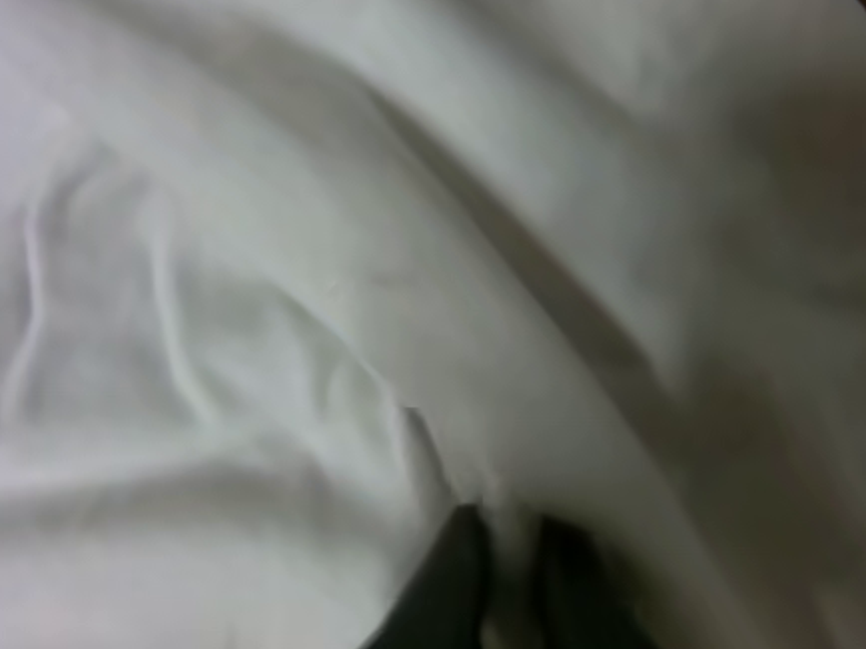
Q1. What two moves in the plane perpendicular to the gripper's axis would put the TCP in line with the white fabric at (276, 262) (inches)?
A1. It's 1.8 in to the left and 1.1 in up.

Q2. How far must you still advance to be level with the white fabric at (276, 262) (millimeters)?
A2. 46 mm forward.

